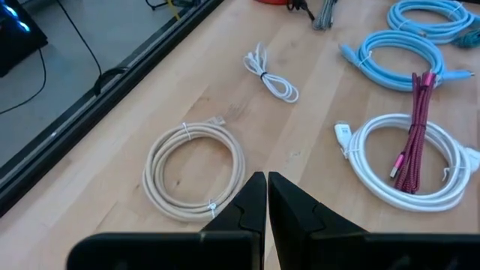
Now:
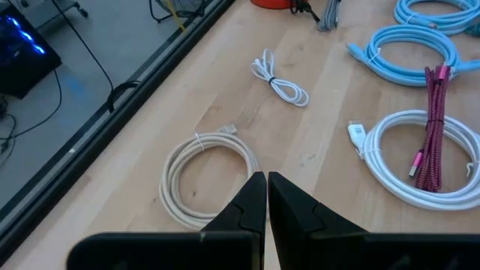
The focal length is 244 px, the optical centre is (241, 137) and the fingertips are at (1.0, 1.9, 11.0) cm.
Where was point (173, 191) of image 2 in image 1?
[157, 180]
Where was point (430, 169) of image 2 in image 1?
[409, 171]
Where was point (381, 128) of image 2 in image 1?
[366, 129]
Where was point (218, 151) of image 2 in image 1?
[205, 141]
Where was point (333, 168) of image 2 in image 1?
[317, 165]
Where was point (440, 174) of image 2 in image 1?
[419, 177]
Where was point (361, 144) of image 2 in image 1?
[347, 144]
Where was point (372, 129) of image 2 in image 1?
[358, 130]
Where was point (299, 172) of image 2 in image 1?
[285, 168]
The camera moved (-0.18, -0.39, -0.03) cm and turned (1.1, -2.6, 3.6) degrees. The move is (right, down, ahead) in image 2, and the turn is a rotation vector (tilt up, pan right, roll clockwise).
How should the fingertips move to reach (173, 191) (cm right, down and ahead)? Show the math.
Same point in image 1: (157, 180)
Lens distortion: small
Without the rotation = (157, 180) rotated by (-1.1, 2.6, -3.6) degrees = (172, 189)
Parallax in y = 189 - 191 = -2 px, too small to triangulate
Estimated depth ≈ 31.0 cm
Right of the camera = (x - centre x) * depth / focal length = (173 - 241) * 31.0 / 244 = -8.6 cm
Down from the camera = (y - centre y) * depth / focal length = (191 - 137) * 31.0 / 244 = 6.9 cm
From the fingertips = (right, down, depth) - fingertips = (-8.6, 6.9, 31.0) - (1.0, 1.9, 11.0) = (-9.6, 5.0, 20.0) cm
Is that point where the fingertips would close? no
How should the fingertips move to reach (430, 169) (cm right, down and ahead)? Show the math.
Same point in image 1: (409, 171)
Lens distortion: small
Without the rotation = (409, 171) rotated by (-1.1, 2.6, -3.6) degrees = (428, 166)
Parallax in y = 166 - 169 = -3 px, too small to triangulate
Estimated depth ≈ 26.8 cm
Right of the camera ≈ 21.0 cm
Down from the camera ≈ 3.5 cm
From the fingertips = (right, down, depth) - fingertips = (21.0, 3.5, 26.8) - (1.0, 1.9, 11.0) = (20.0, 1.6, 15.8) cm
Is that point where the fingertips would close? no
